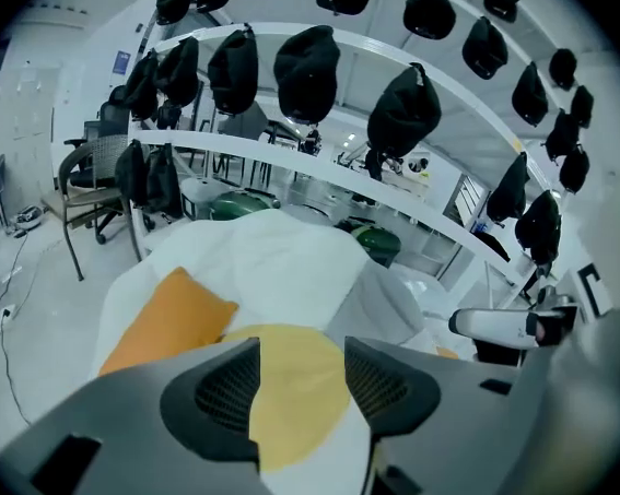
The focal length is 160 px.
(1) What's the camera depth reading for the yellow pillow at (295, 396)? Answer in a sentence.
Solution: It's roughly 0.278 m from the lens.
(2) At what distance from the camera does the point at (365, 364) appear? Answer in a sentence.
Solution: That's 0.070 m.
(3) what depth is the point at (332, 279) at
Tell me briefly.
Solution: 0.513 m or so.
